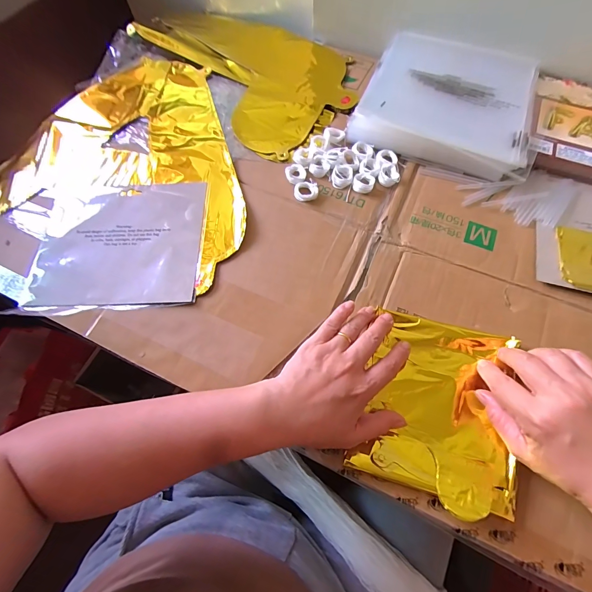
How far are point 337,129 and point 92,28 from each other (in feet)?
3.376

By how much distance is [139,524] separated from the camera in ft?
1.178

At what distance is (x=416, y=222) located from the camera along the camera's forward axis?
398mm

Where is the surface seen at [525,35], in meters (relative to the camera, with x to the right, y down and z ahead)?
(0.402, -0.456, 0.577)

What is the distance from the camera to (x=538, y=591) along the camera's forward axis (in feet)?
1.598

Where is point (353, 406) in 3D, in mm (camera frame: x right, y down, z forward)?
(49, 94, 282)

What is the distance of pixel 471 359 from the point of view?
1.090 ft

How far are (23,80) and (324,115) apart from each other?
0.839 metres

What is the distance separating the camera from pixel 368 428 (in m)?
0.293

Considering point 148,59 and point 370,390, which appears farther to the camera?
point 148,59

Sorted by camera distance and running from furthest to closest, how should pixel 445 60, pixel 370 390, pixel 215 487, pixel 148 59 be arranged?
1. pixel 148 59
2. pixel 445 60
3. pixel 215 487
4. pixel 370 390

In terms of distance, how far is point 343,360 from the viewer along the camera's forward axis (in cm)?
28.8

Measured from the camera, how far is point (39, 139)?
1.620 feet

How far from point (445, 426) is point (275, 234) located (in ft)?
0.886

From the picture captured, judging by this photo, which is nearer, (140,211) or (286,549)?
(286,549)

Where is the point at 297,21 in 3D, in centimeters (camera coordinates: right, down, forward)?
(0.3, -50.6, 60.6)

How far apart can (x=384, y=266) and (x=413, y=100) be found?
9.92 inches

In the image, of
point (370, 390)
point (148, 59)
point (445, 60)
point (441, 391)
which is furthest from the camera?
point (148, 59)

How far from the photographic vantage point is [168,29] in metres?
0.586

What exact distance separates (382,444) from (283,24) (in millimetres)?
728

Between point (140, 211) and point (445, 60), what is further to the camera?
point (445, 60)

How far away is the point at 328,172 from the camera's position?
0.432m

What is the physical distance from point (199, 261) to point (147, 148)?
22.2cm
